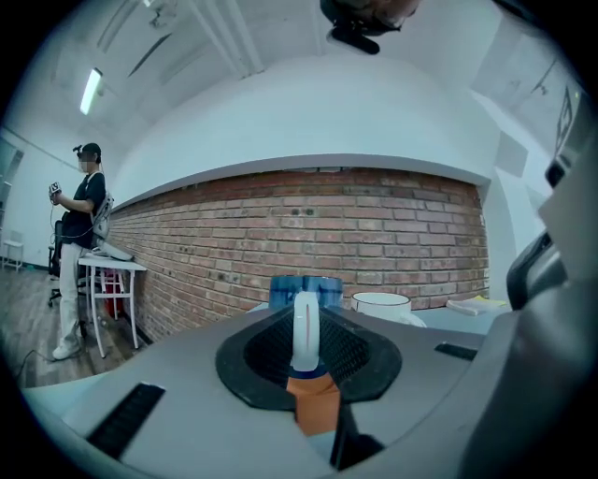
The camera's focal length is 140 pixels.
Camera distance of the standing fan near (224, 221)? I don't see a standing fan.
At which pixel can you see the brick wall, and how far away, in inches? (355, 234), 23.5 in
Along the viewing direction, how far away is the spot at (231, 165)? roughly 25.2 in
